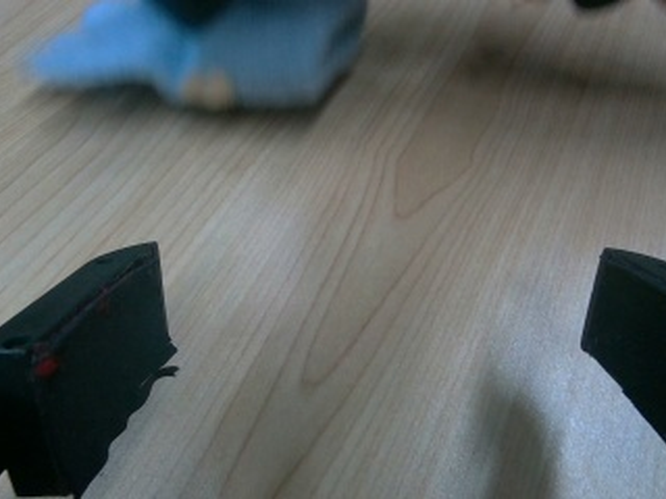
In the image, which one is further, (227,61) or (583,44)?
(583,44)

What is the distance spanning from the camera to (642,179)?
14.6cm

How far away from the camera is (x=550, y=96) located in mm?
169

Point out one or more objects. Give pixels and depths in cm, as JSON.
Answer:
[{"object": "blue glove", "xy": [236, 53], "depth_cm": 15.7}]

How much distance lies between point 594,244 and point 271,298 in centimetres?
9.7

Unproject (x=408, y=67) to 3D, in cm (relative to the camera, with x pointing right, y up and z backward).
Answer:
(3.1, 7.3, -18.1)

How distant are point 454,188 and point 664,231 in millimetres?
63

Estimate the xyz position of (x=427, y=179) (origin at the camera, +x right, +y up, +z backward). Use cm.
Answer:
(3.1, 2.3, -15.0)

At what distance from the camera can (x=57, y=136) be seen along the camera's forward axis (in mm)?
169

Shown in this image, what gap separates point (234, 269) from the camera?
0.441 ft

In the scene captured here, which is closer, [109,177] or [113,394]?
[113,394]

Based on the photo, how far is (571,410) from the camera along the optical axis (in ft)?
0.36

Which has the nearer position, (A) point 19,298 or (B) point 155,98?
(A) point 19,298

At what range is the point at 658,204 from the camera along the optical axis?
0.14 meters

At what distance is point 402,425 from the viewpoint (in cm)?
10.9

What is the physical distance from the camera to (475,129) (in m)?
0.16

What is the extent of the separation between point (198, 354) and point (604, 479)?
0.10m

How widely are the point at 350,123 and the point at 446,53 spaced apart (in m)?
0.06
